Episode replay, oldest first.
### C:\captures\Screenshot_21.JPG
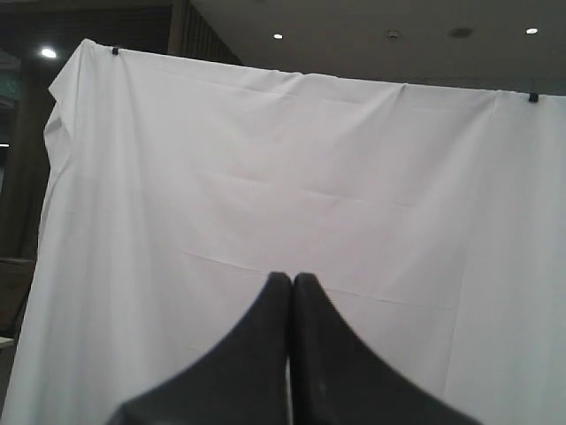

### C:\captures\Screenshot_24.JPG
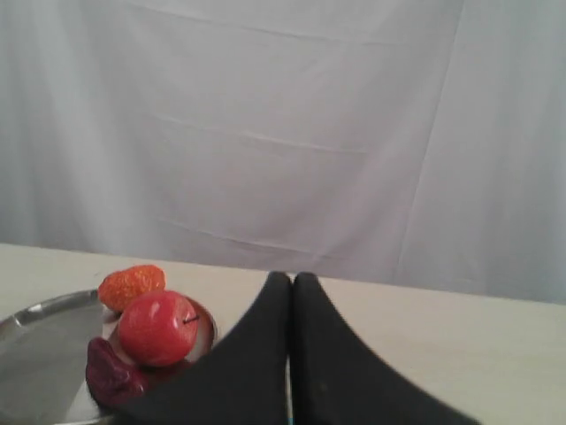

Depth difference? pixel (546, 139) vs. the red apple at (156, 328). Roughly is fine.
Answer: 2 ft
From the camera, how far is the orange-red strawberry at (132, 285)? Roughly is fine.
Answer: 2 ft
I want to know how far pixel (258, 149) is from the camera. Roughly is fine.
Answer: 4 ft
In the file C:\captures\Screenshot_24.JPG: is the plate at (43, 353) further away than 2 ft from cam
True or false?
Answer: False
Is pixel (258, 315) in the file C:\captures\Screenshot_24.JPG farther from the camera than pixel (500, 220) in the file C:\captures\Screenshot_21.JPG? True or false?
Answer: False
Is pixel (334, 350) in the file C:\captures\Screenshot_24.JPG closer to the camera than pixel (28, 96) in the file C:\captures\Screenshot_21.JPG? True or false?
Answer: True
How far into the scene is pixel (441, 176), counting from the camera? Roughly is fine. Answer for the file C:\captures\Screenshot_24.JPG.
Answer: 3 ft
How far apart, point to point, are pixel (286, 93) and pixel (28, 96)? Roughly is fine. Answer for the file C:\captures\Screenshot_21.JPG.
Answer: 12 ft
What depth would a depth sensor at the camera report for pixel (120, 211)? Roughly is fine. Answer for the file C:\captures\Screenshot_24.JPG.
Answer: 4 ft
